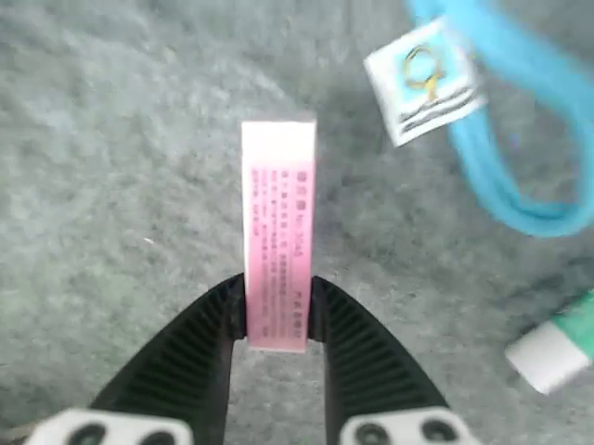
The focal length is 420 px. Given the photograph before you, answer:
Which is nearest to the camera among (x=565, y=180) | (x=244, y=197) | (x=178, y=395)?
(x=178, y=395)

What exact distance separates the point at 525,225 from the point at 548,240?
1.2cm

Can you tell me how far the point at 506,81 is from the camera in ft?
0.447

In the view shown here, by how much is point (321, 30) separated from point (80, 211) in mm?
103

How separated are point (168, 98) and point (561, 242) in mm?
150

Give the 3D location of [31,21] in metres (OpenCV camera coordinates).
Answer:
(-0.083, -0.061, 0.126)

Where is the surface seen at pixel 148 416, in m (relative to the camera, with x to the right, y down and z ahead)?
(-0.030, 0.037, 0.079)

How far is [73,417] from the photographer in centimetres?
7.6

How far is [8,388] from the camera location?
0.178 metres

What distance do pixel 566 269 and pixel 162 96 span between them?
0.526 ft

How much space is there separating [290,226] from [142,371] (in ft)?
0.167

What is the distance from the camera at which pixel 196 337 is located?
10.3 centimetres

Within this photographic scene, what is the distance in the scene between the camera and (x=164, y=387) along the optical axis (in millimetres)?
88

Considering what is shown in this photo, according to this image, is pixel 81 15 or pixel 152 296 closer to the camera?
pixel 81 15

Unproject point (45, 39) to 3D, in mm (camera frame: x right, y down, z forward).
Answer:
(-80, -56, 128)

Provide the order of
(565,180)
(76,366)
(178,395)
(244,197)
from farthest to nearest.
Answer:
(76,366), (565,180), (244,197), (178,395)

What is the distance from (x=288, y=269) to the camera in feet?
0.397

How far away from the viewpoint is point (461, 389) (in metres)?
0.183

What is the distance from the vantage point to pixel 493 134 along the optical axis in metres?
0.143

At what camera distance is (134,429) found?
7.4 cm

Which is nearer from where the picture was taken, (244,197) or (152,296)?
(244,197)

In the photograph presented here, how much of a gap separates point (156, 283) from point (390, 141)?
0.333ft

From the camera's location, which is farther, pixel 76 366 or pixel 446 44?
pixel 76 366
